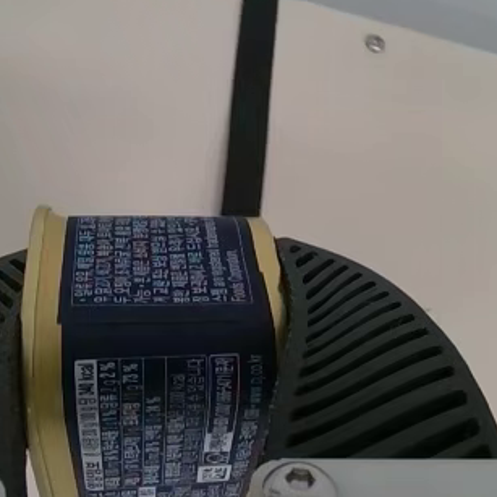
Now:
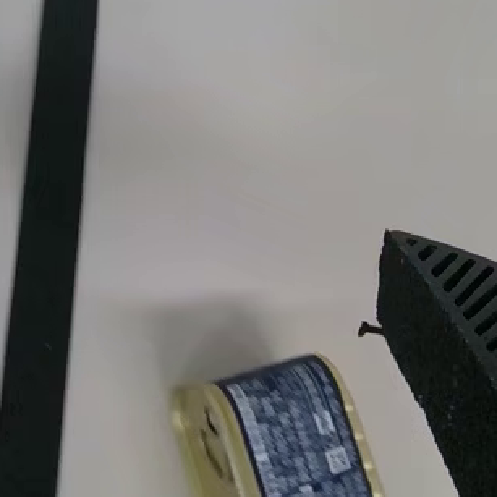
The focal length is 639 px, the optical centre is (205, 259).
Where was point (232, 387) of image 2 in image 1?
moved
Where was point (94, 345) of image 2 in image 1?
hidden
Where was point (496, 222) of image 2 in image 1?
out of view
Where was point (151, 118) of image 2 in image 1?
[305, 215]
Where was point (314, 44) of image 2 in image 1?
[428, 166]
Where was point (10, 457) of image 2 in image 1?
hidden
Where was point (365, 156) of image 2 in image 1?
[464, 258]
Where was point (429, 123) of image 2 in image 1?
out of view
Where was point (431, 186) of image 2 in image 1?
out of view
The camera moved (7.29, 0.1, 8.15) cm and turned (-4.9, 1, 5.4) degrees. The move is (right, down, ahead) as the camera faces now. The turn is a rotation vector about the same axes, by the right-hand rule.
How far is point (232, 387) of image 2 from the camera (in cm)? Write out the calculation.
Same point in image 1: it moved, so can't triangulate
Estimated depth: about 21.3 cm
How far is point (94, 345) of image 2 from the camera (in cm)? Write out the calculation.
Same point in image 1: hidden, so can't triangulate
Estimated depth: about 25.9 cm
